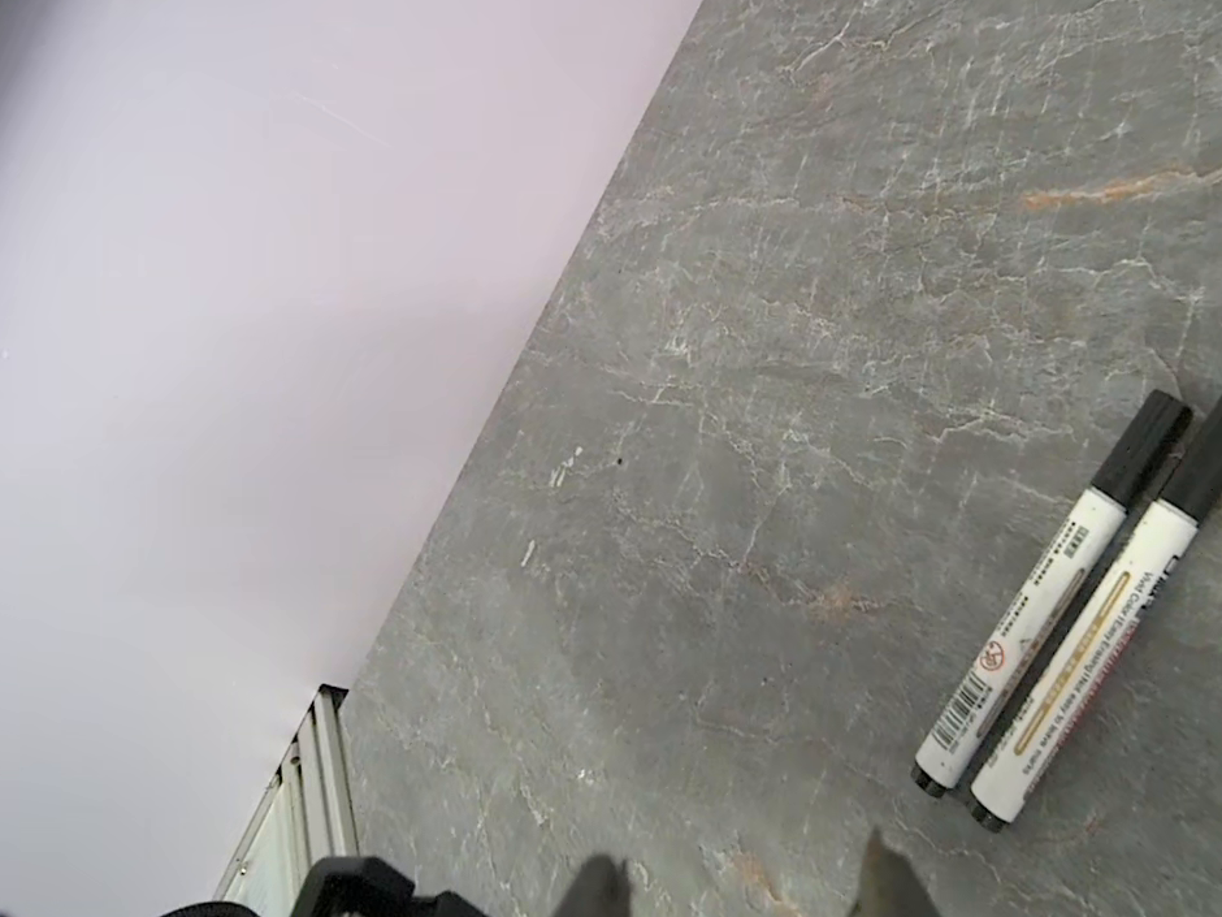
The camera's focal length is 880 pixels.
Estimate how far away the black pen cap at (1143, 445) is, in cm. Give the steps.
Actual size ≈ 3.4 cm
Edges: (1109, 497), (1175, 398)
Apparent size = √((1175 - 1109)² + (497 - 398)²) = 119 px
Depth = focal length · actual size / apparent size = 880 · 3.4 / 119 = 25.1 cm
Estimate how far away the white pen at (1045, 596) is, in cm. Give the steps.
Actual size ≈ 13.6 cm
Edges: (923, 789), (1172, 397)
Apparent size = √((1172 - 923)² + (789 - 397)²) = 464 px
Depth = focal length · actual size / apparent size = 880 · 13.6 / 464 = 25.8 cm
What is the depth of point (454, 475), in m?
0.712
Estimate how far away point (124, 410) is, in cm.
60.2
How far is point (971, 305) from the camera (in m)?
0.349
